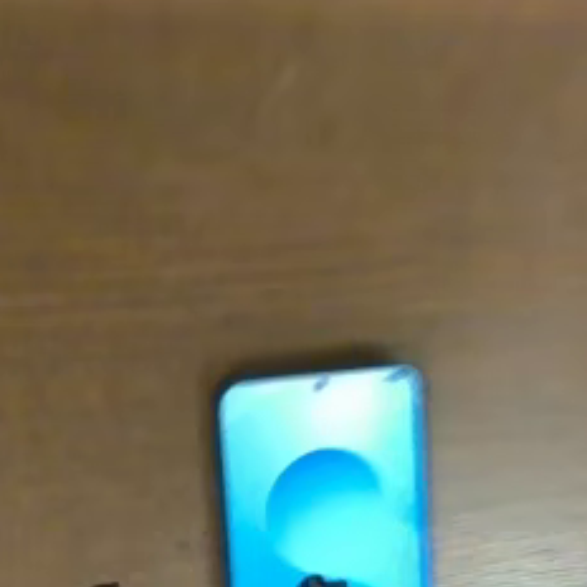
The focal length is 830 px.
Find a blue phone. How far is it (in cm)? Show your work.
Position in the image: (322, 436)
Endpoints: (231, 584), (428, 571)
Size in pixels = √((428 − 231)² + (584 − 571)²) = 197 px
Real size ≈ 7.3 cm
Distance from the camera = focal length × real size / size in pixels = 830 × 7.3 / 197 = 30.8 cm
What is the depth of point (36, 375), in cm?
27.1
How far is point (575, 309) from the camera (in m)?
0.319
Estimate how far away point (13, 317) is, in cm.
26.8
